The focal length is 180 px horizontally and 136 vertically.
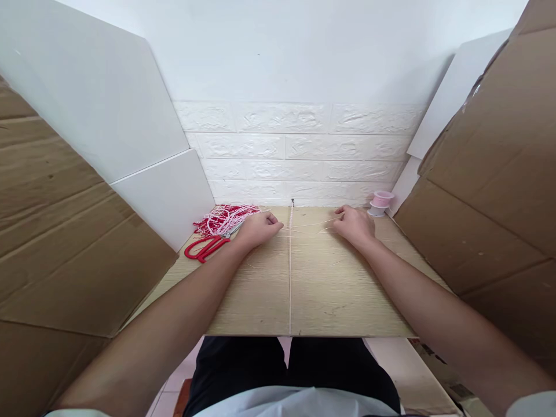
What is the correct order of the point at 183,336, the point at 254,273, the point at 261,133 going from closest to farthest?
1. the point at 183,336
2. the point at 254,273
3. the point at 261,133

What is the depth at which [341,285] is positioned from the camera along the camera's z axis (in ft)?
1.062

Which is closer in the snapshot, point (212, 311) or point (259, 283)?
point (212, 311)

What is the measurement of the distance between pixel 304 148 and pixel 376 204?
0.287 m

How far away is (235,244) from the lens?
1.132 ft

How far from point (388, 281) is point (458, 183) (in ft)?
0.802

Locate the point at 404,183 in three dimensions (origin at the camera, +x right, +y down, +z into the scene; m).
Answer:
(0.321, -0.086, 0.436)

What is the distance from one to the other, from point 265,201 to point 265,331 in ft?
1.322

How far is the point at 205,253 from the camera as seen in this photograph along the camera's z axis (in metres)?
0.406

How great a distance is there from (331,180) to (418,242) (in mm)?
282

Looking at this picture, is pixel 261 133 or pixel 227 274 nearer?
pixel 227 274

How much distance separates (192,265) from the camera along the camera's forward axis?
0.383 metres

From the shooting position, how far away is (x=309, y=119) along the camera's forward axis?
1.245 feet

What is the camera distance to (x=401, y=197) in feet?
1.456

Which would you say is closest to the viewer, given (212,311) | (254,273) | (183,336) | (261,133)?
(183,336)

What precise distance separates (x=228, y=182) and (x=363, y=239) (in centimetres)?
39.6

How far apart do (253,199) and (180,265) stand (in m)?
0.290

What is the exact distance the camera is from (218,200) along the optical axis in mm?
582

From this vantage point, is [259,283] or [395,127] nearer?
[259,283]

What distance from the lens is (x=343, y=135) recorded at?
39.7 centimetres

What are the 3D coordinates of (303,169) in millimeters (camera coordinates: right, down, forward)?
(67, -135, 469)

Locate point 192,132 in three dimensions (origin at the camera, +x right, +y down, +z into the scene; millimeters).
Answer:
(-189, -223, 426)

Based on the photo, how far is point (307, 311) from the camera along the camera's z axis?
288 mm
